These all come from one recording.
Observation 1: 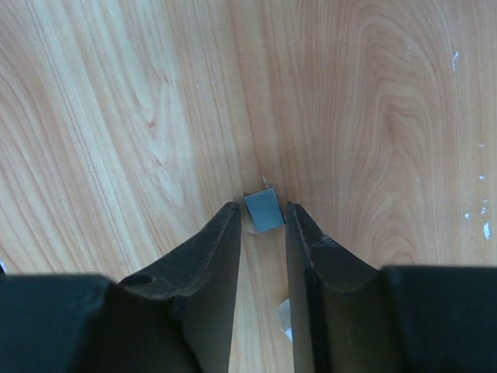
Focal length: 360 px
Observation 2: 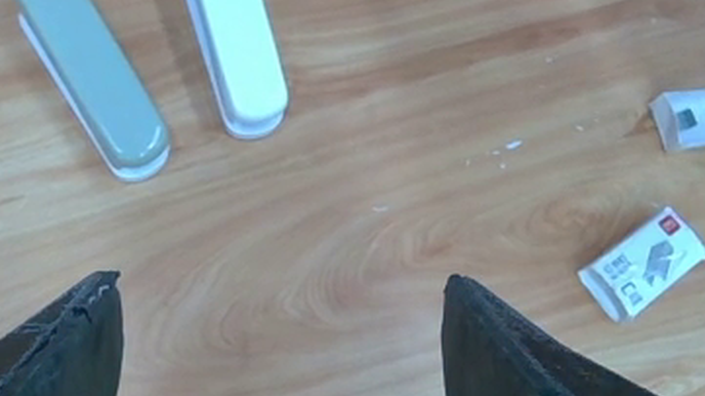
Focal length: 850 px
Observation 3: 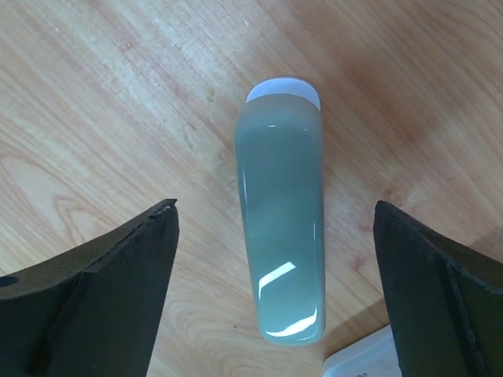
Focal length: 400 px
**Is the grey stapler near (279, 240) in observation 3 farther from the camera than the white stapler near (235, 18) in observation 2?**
nope

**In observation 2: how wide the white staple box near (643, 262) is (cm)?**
approximately 3.1 centimeters

